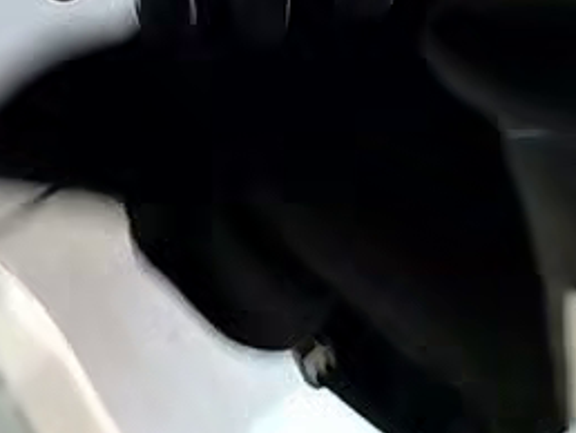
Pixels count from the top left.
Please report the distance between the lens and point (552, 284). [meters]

0.087 m.

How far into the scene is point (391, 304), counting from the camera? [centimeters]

15.1 cm.

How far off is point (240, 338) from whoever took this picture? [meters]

0.166 m.

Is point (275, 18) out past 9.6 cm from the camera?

Yes.

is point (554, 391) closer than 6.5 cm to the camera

No.

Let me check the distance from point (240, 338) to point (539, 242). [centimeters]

9.3 cm.

